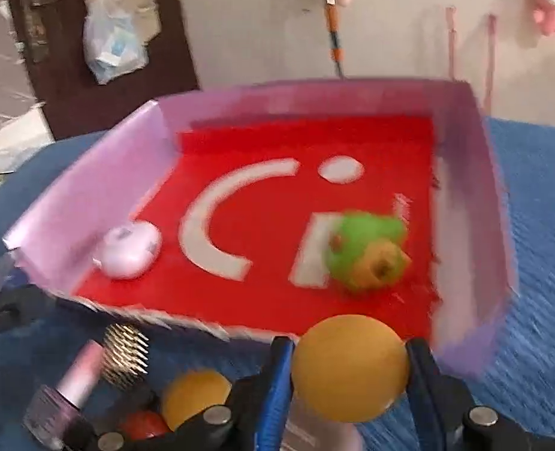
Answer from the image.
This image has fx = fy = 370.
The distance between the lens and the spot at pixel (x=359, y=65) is 1.26 m.
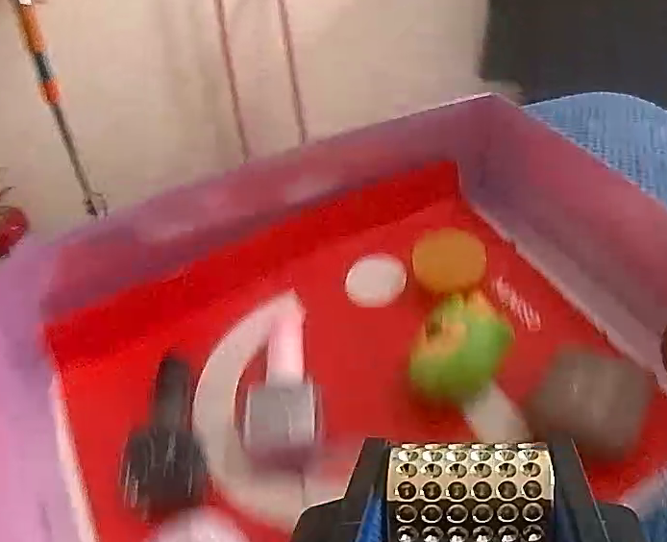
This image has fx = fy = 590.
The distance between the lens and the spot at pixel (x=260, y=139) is 1.46 m.
